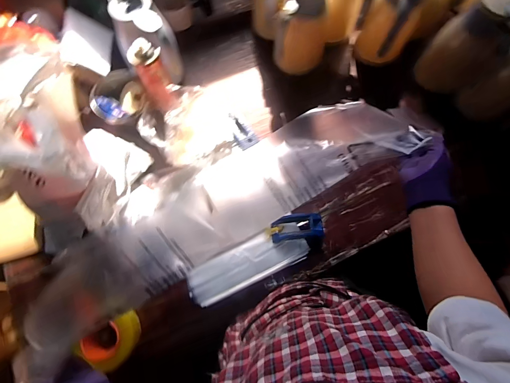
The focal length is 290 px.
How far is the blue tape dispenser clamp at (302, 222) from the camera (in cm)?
72.8
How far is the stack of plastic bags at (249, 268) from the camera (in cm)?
72.6
